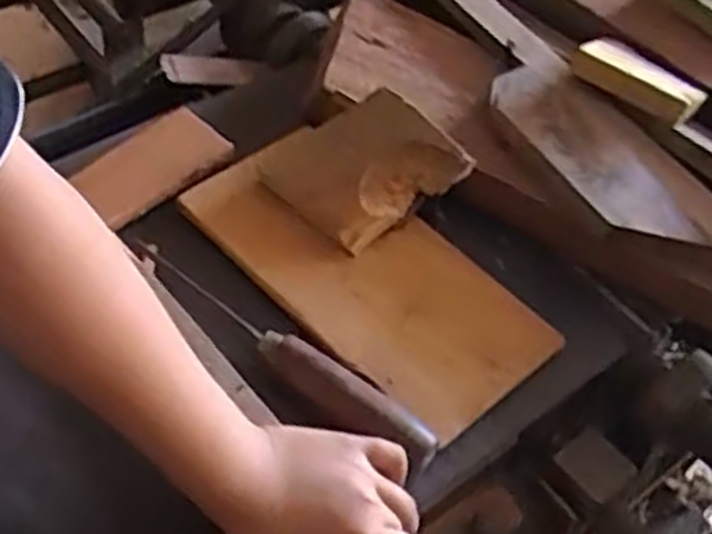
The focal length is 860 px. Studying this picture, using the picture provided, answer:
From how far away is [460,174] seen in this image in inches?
26.16

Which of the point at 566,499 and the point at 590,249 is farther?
the point at 590,249

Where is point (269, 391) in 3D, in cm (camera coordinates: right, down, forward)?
(-5.8, 8.3, 56.8)

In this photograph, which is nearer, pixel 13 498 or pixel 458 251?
pixel 13 498

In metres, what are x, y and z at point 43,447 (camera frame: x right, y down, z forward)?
(-0.200, 0.115, 0.544)

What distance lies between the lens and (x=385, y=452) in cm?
53.2

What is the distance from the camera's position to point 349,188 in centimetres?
65.5

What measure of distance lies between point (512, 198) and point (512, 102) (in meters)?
0.089

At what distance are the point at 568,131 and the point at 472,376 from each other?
0.227 metres

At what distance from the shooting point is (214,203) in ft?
2.204

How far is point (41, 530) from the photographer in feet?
1.706

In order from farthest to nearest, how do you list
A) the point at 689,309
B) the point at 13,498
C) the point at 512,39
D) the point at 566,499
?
1. the point at 512,39
2. the point at 689,309
3. the point at 566,499
4. the point at 13,498

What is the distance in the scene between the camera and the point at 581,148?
0.690 metres

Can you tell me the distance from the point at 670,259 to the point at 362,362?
0.244m

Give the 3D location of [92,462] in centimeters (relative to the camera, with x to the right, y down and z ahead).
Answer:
(-16.7, 12.4, 54.0)

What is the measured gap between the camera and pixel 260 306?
2.051 feet

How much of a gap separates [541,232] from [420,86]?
16.8cm

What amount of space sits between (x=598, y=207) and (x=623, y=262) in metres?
0.049

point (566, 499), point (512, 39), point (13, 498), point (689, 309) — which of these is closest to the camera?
point (13, 498)

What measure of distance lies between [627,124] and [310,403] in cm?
36.1

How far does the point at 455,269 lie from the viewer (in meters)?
0.668

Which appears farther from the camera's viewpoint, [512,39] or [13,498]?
[512,39]

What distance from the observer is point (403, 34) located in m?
0.792
